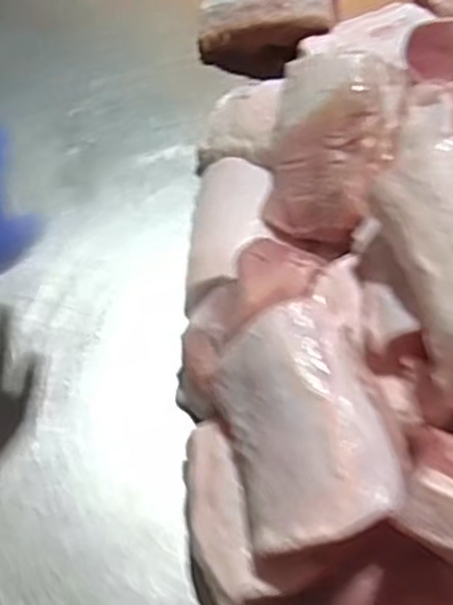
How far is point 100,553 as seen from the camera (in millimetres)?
629

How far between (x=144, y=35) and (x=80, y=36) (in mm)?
77

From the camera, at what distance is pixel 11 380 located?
2.298 feet

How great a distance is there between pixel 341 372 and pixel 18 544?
0.300m

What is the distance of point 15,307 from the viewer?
734 millimetres

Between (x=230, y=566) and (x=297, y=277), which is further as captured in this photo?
(x=297, y=277)

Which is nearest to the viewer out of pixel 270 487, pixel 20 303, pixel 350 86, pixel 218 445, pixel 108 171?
pixel 270 487

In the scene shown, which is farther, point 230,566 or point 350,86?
point 350,86

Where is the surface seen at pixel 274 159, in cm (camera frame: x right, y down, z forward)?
(4.6, -13.5, 71.7)

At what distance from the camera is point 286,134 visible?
0.700 metres

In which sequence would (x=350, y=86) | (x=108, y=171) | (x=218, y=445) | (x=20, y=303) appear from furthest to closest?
(x=108, y=171) > (x=20, y=303) > (x=350, y=86) > (x=218, y=445)

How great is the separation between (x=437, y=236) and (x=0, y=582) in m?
0.429

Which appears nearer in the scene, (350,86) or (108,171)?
(350,86)

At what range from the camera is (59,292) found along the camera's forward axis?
2.442 feet

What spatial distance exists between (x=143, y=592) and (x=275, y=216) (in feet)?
1.108

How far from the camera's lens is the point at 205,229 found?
729 millimetres

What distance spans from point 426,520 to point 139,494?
0.266 meters

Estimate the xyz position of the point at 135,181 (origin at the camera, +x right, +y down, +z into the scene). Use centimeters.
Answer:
(-9.5, -12.7, 80.5)

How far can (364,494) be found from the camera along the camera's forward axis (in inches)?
20.11

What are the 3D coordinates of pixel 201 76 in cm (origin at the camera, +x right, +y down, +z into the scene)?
(-2.9, -26.0, 87.3)

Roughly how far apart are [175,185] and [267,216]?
0.451 ft

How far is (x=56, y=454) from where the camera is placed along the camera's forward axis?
2.191ft

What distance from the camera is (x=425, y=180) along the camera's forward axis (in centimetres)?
54.6
